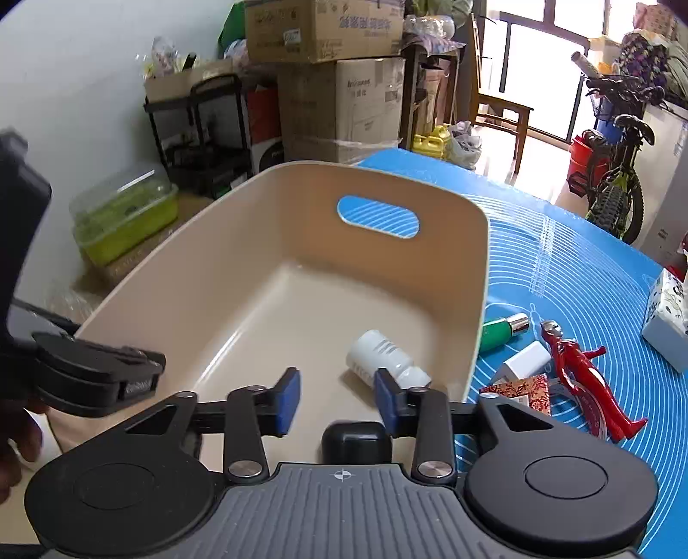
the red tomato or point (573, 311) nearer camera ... no red tomato visible
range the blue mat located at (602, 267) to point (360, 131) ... 81.1 centimeters
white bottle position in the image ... (385, 357)
